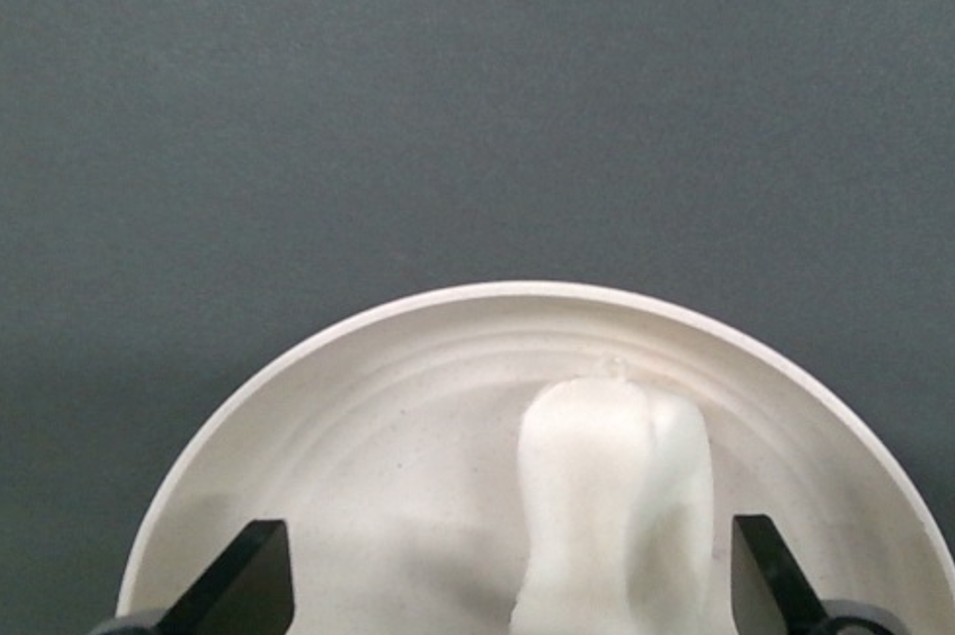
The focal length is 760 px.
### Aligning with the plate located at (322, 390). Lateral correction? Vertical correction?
4.7 cm left, 3.4 cm up

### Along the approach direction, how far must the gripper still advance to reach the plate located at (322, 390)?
approximately 1.9 cm

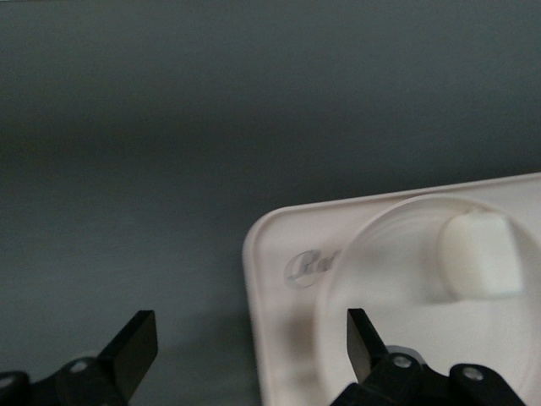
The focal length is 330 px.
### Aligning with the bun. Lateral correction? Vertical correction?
15.7 cm right, 2.3 cm up

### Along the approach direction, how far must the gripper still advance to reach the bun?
approximately 6.8 cm

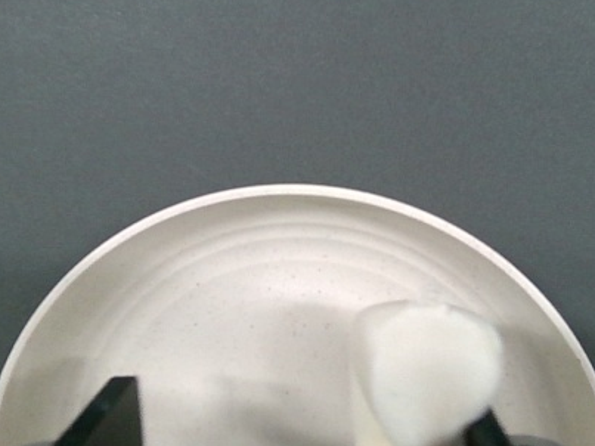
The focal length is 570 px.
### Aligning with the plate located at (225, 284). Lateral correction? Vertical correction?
2.5 cm left, 3.1 cm up

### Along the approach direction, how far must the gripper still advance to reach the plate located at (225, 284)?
approximately 3.2 cm

